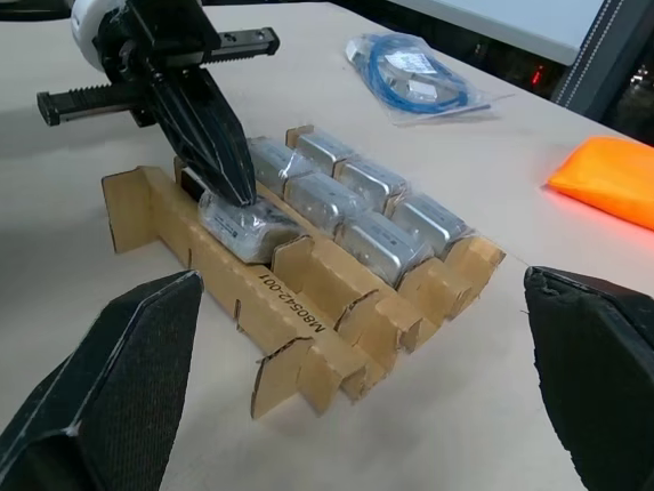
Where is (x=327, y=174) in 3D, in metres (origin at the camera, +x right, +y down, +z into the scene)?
(0.000, -0.048, 0.306)

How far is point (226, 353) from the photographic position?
22.9 centimetres

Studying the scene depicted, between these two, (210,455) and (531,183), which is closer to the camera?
(210,455)

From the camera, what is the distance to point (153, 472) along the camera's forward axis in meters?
0.072

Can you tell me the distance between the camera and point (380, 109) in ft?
1.665

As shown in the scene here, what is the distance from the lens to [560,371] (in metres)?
0.083

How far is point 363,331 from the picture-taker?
216 millimetres

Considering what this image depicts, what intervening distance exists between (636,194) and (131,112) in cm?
40.3

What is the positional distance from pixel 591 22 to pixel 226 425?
850mm

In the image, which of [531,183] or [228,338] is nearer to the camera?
[228,338]

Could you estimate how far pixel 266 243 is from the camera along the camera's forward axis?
0.224m

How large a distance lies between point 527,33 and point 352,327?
797mm

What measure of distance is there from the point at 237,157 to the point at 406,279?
0.344 feet

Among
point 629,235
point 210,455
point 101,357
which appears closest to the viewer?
point 101,357

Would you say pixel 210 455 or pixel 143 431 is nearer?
pixel 143 431

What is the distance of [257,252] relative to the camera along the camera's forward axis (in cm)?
22.3

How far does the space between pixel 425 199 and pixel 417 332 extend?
9.7 cm

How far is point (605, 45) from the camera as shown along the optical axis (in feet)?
2.368

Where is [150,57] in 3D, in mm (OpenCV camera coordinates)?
(-79, -84, 202)

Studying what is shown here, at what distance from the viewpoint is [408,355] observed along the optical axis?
0.249 m

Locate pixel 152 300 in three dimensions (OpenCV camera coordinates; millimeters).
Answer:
(-30, 10, 77)

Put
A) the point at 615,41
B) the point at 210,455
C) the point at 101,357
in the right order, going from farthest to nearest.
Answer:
the point at 615,41
the point at 210,455
the point at 101,357
